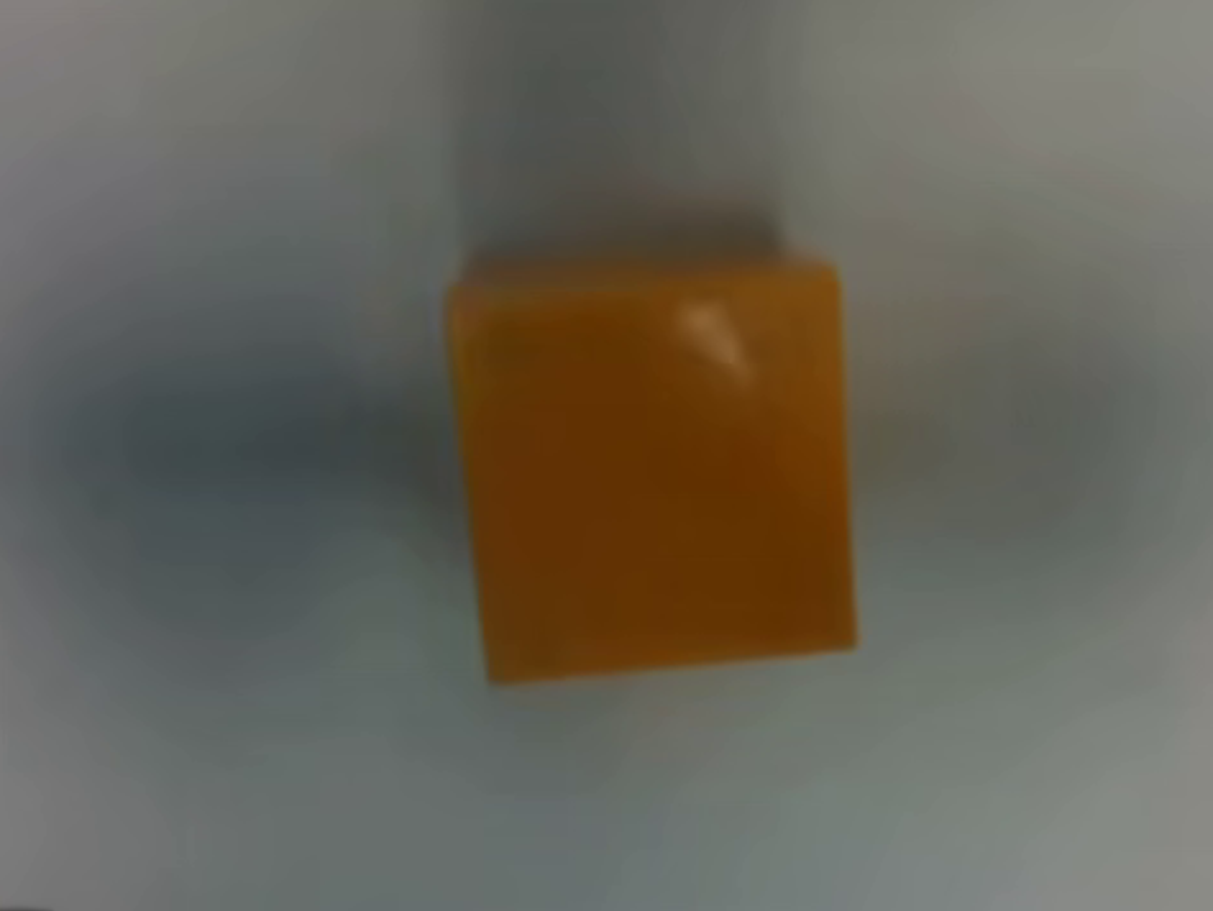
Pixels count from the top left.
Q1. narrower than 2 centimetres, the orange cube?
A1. No.

